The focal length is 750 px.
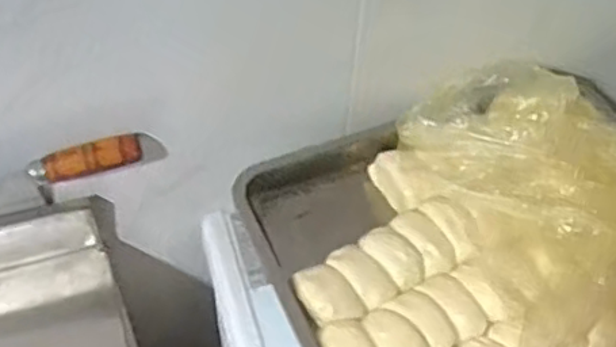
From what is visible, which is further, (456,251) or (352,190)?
(352,190)

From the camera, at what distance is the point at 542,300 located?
666 mm

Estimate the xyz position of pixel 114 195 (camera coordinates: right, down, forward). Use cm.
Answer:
(-21.6, 2.5, 84.1)

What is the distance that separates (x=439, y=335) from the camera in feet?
2.210

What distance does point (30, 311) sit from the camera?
81.3cm

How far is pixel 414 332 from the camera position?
675 mm

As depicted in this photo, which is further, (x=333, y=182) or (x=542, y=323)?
(x=333, y=182)

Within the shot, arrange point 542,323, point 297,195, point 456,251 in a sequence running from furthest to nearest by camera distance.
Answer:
point 297,195, point 456,251, point 542,323

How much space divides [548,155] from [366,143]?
0.676ft

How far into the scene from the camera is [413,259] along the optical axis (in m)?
0.719

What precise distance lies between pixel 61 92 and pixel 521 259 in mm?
458

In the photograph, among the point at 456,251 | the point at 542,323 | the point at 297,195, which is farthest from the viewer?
the point at 297,195

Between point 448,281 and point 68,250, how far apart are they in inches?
16.17

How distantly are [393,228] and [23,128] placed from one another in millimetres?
366

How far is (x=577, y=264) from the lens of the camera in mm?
668

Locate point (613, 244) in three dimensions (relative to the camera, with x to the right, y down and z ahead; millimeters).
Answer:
(263, 61, 649)

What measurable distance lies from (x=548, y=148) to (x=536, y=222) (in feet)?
0.234

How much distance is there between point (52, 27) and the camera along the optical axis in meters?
0.668

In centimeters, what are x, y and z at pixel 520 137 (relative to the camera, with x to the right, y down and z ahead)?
(20.4, -3.4, 72.5)

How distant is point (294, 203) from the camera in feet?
2.616

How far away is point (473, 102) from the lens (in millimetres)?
753

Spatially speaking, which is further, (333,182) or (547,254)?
(333,182)

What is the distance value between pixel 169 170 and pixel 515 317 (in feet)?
1.245
